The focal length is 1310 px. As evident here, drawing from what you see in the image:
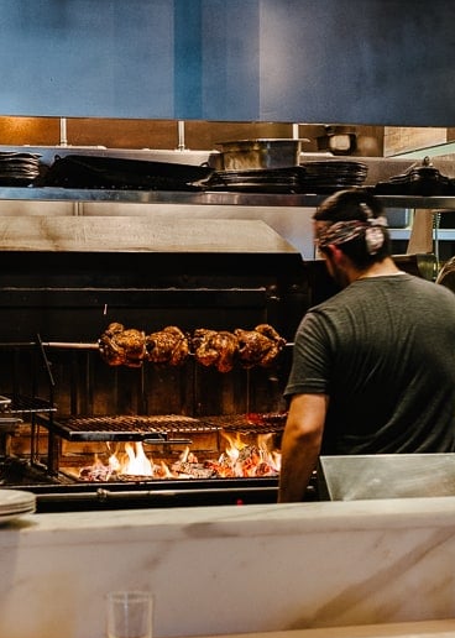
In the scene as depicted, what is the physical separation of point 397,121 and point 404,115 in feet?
0.11

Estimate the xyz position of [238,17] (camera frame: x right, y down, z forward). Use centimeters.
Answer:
(4, -101, 439)

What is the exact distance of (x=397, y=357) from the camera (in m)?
3.87

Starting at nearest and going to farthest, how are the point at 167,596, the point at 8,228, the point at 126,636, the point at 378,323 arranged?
1. the point at 126,636
2. the point at 167,596
3. the point at 378,323
4. the point at 8,228

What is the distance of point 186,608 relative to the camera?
258 centimetres

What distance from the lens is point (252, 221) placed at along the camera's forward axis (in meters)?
5.34

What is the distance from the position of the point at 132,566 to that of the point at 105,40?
221cm

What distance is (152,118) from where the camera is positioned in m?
4.31

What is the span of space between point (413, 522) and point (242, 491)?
5.51ft

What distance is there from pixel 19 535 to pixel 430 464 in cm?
132

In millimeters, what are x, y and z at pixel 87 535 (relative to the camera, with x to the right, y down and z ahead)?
(-269, 415, 2519)

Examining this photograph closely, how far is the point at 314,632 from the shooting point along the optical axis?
2.61 m

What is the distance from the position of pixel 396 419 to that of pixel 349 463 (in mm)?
621

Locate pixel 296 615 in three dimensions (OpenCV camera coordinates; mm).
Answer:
(137, 591, 2642)

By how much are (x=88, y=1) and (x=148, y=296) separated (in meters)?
1.29

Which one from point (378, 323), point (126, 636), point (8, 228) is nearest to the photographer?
point (126, 636)

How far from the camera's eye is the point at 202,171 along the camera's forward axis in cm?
434

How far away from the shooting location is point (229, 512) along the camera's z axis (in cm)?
272

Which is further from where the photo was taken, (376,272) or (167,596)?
(376,272)

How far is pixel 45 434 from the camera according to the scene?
16.0ft

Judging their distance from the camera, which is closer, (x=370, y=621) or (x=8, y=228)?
(x=370, y=621)

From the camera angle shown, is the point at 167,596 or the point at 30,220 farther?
the point at 30,220

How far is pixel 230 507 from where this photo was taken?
281 centimetres
